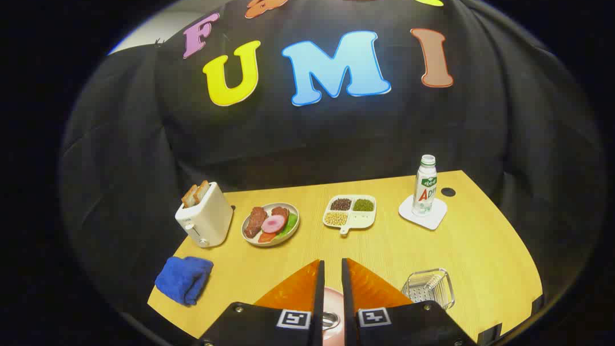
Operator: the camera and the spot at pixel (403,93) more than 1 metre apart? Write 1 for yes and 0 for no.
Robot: 0
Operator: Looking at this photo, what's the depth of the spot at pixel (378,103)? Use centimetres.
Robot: It's about 59.0 centimetres away.
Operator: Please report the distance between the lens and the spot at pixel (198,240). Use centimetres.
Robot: Maybe 49.8 centimetres.
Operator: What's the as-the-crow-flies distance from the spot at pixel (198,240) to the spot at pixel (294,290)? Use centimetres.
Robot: Straight line: 56.4 centimetres.
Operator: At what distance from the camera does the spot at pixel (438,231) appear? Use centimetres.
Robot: The camera is 37.8 centimetres from the spot at pixel (438,231).
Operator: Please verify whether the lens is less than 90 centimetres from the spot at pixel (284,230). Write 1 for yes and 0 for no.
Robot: 1
